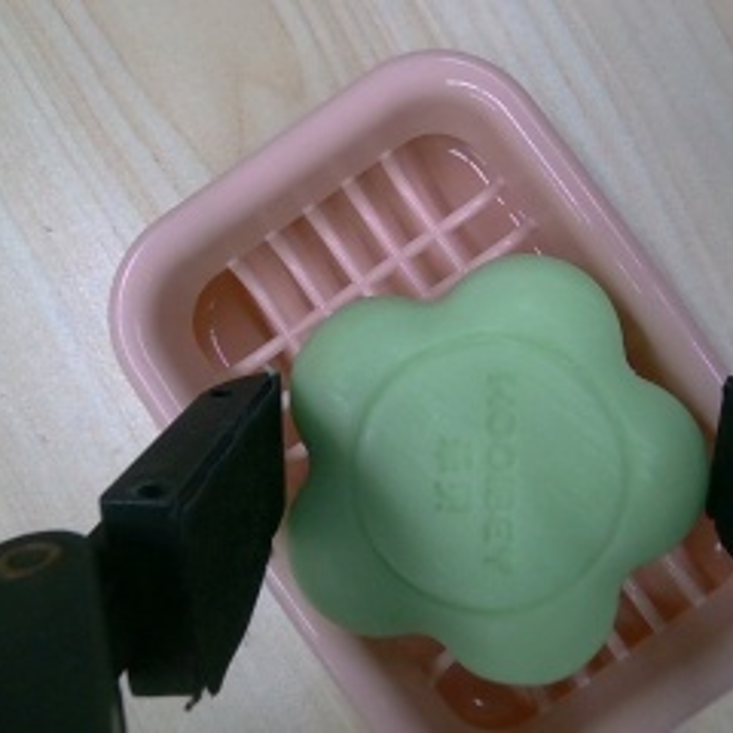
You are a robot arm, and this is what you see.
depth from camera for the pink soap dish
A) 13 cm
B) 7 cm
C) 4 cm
A)
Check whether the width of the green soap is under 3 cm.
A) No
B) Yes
A)
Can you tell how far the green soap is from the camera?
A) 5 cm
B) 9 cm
B)
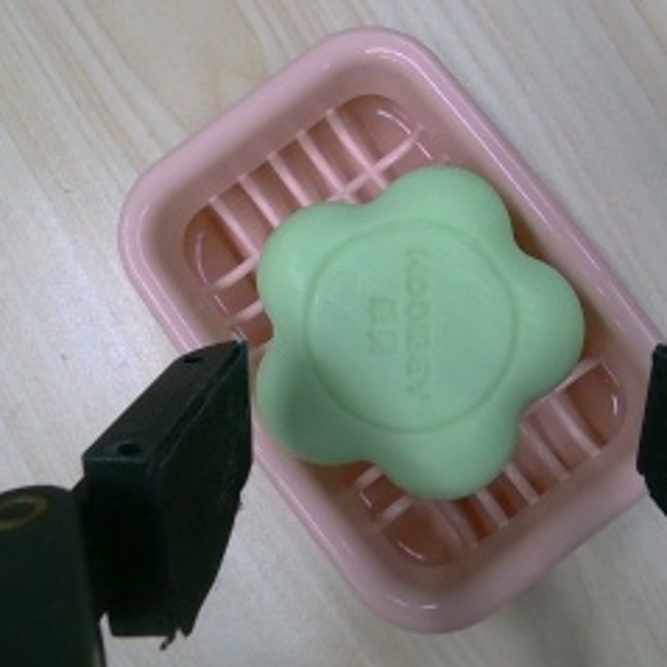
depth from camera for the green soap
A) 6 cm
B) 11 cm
B)
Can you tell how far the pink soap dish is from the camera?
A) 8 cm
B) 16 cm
B)
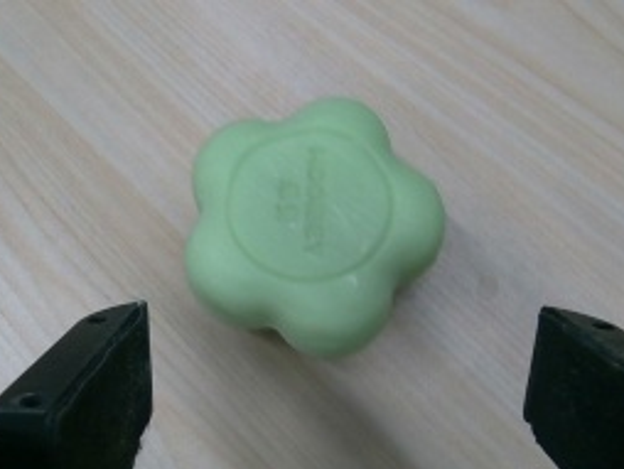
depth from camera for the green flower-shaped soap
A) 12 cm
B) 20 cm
A)
